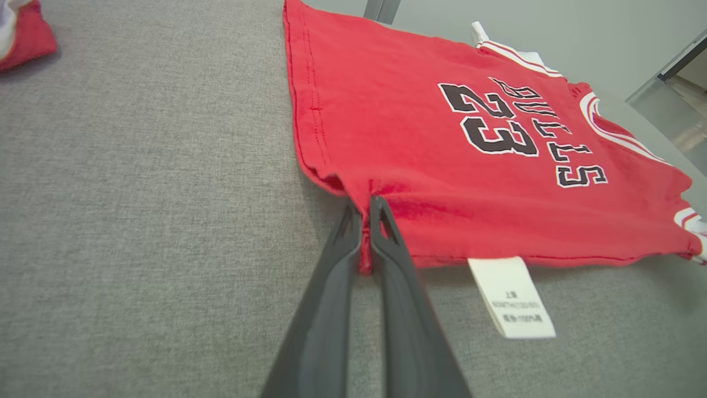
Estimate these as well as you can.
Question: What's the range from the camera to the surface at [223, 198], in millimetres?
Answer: 140

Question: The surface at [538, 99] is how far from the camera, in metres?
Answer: 0.319

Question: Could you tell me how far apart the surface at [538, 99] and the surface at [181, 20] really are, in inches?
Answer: 15.1

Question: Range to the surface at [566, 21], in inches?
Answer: 27.0

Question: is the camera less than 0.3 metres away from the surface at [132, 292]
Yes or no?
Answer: Yes.

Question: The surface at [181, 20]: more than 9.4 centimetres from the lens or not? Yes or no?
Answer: Yes.

